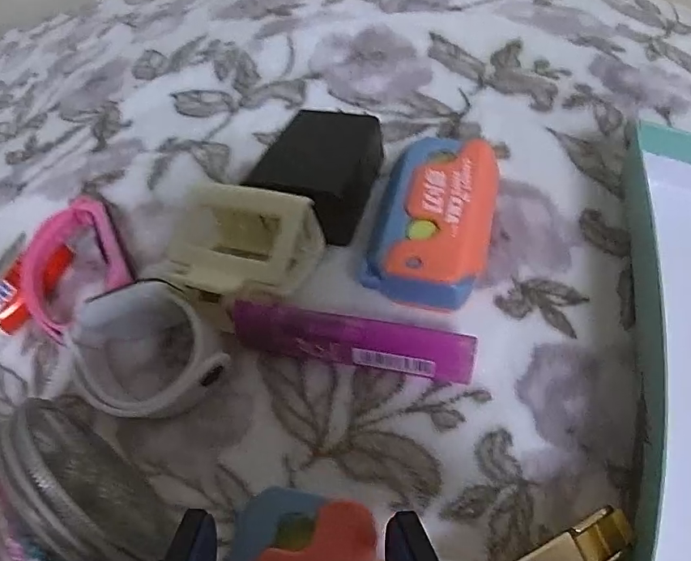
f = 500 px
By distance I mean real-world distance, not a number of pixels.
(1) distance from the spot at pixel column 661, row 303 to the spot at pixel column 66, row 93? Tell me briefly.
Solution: I'd say 40.1 cm.
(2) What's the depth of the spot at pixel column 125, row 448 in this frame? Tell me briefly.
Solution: 16.4 cm.
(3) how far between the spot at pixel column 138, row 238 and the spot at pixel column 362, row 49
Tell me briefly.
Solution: It comes to 16.1 cm.
